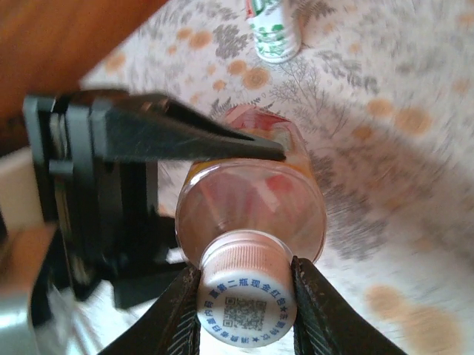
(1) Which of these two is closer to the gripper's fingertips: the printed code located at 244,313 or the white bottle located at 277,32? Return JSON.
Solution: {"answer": "printed code"}
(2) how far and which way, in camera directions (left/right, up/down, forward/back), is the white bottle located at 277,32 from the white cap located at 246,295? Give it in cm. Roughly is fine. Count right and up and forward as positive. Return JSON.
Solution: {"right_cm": 5, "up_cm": 22, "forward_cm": 29}
